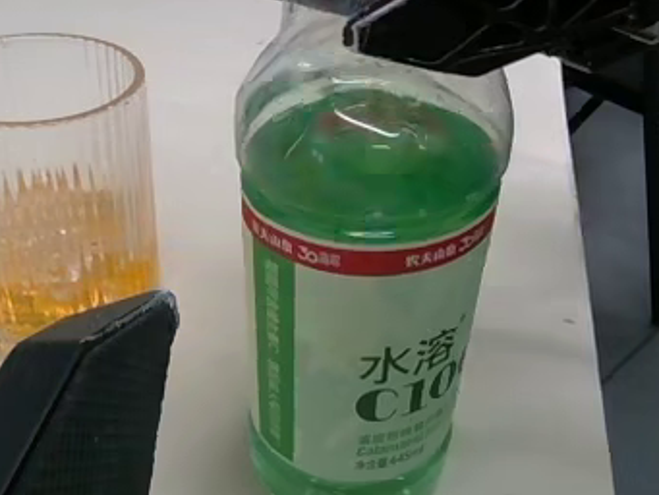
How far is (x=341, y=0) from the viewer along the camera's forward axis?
14.3cm

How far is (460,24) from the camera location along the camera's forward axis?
13.3cm

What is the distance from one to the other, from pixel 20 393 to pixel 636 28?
143 mm

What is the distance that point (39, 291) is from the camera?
247 mm

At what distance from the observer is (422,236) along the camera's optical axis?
164 mm

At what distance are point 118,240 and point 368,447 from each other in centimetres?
11.1

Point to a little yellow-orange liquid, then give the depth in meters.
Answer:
(55, 287), 0.247 meters

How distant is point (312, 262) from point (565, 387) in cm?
14.6

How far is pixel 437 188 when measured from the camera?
160mm

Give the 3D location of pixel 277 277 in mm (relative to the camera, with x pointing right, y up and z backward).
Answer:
(-12, -7, -175)

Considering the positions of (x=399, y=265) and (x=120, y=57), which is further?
(x=120, y=57)

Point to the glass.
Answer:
(39, 188)

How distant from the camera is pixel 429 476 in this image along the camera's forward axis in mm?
225

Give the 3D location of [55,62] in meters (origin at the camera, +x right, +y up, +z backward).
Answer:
(-0.095, 0.064, -0.266)

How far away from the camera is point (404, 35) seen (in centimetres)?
13.3

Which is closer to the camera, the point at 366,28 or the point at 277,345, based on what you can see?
the point at 366,28

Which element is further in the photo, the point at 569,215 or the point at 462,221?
the point at 569,215

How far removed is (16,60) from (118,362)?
21.6 centimetres

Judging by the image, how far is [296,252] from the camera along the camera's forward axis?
168 millimetres
